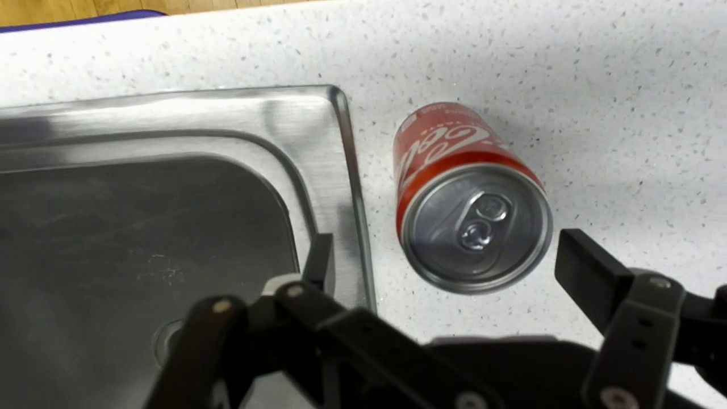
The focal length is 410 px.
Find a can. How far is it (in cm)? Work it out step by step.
Location: (473, 209)
Edge pixels: (405, 254), (511, 153)
Apparent size = √((511 − 405)² + (254 − 153)²) = 146 px
Physical size ≈ 5.2 cm
Depth = focal length × physical size / apparent size = 410 × 5.2 / 146 = 14.6 cm
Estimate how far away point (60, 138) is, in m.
0.250
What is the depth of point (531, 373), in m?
0.085
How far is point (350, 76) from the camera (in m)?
0.230
